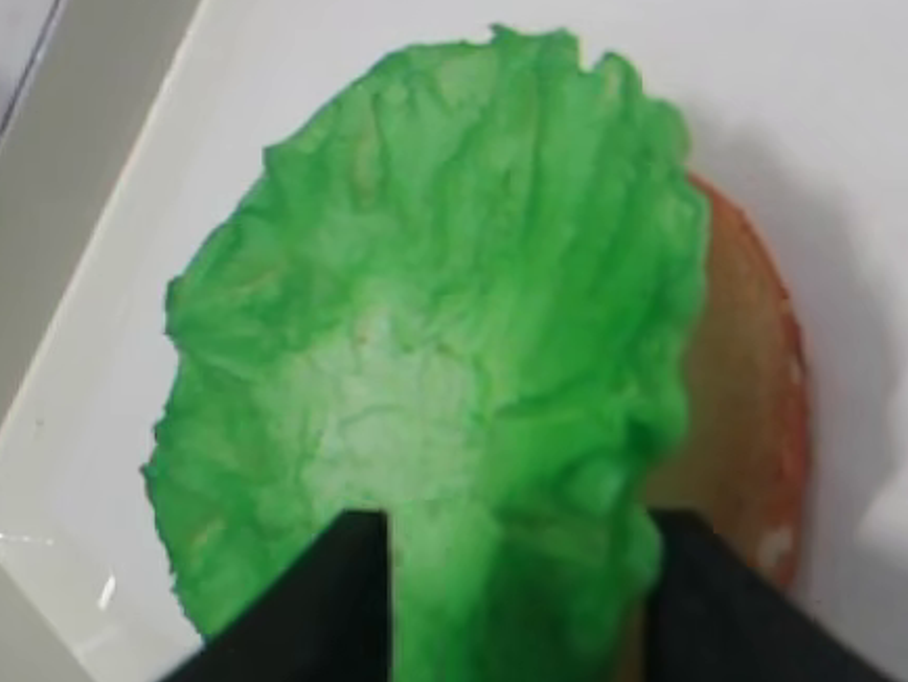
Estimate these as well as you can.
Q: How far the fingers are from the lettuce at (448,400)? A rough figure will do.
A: About 1 inch.
